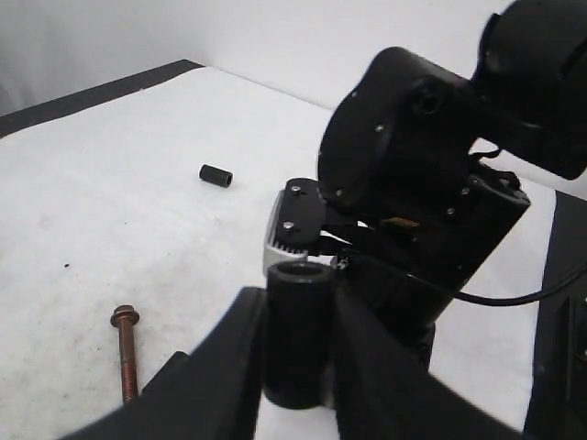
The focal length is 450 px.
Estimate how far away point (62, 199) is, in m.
0.450
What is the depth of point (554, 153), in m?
0.187
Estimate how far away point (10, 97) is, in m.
1.120
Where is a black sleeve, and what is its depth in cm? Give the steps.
Location: (298, 344)
Edge pixels: (292, 409), (303, 260)
Size in pixels = sqrt((303 - 292)**2 + (409 - 260)**2) = 149 px
True size ~ 3.5 cm
Depth = focal length * true size / size in pixels = 450 * 3.5 / 149 = 10.6 cm
